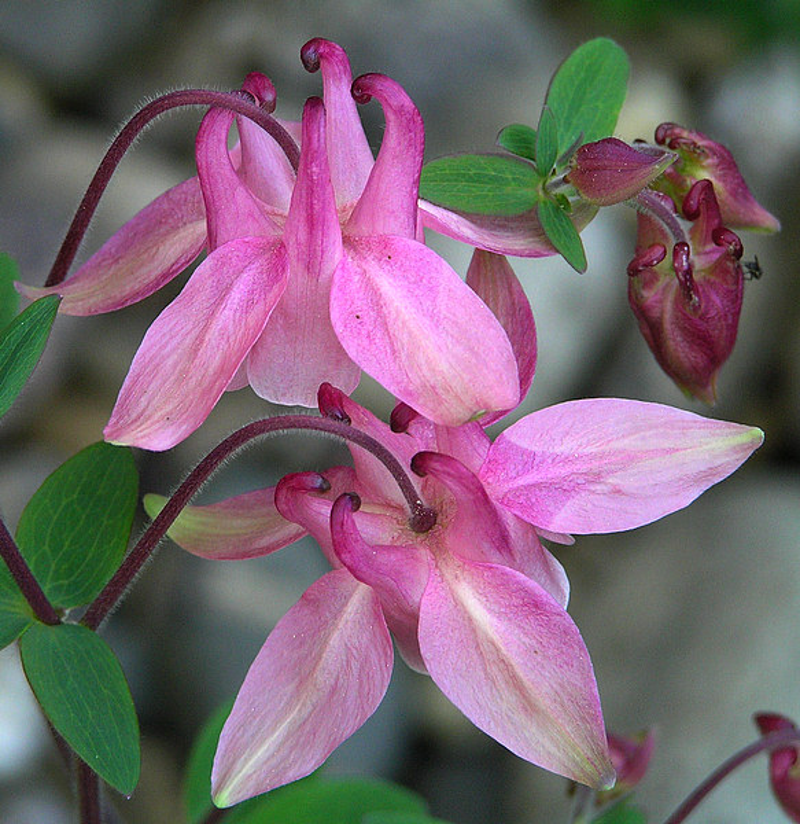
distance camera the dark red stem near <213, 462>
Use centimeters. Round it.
15 centimeters

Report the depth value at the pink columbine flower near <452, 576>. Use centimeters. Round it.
15 centimeters

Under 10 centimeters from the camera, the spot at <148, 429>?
No

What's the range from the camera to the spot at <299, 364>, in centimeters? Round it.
14 centimeters

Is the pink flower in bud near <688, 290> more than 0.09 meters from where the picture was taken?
Yes

